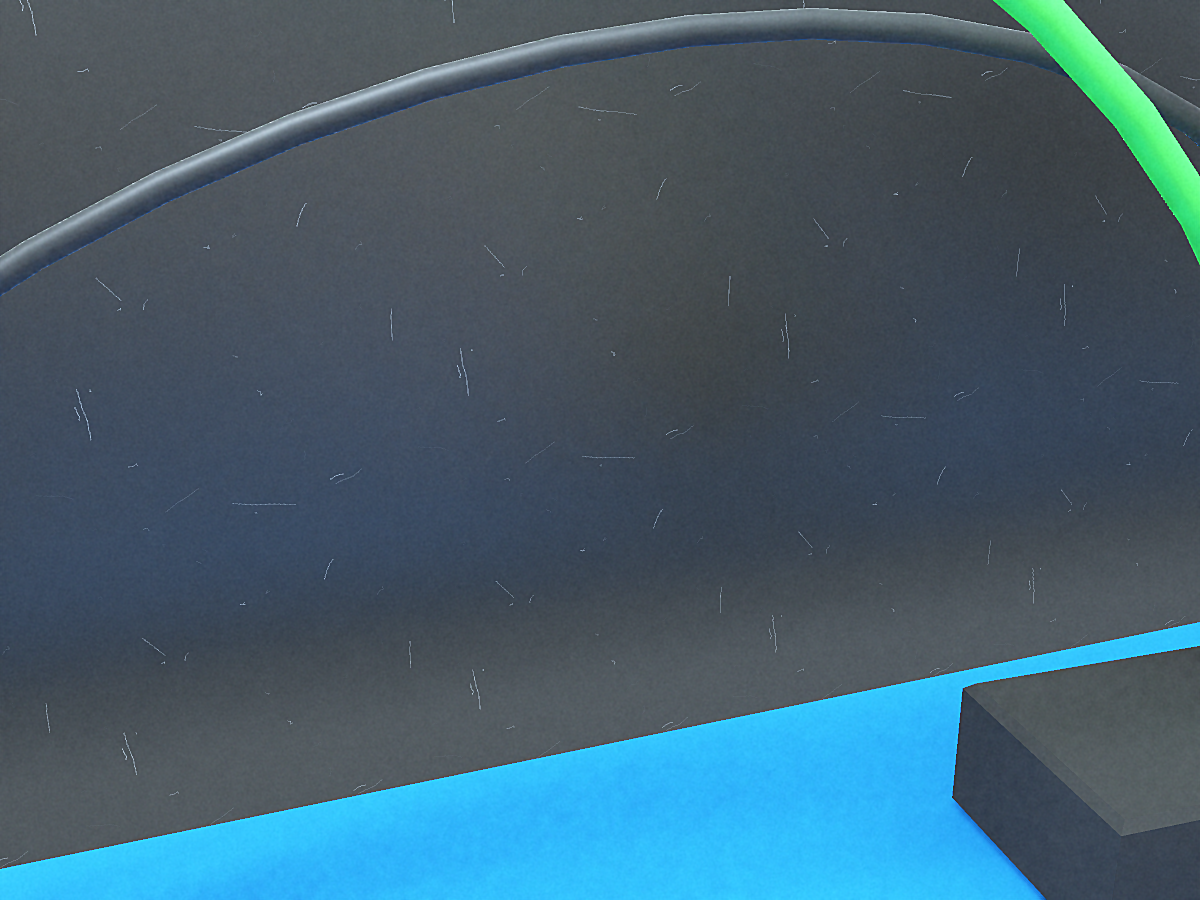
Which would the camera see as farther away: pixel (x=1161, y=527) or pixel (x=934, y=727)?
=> pixel (x=1161, y=527)
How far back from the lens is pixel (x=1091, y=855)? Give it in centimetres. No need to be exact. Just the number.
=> 28
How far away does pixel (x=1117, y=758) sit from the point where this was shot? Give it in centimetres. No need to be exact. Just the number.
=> 29
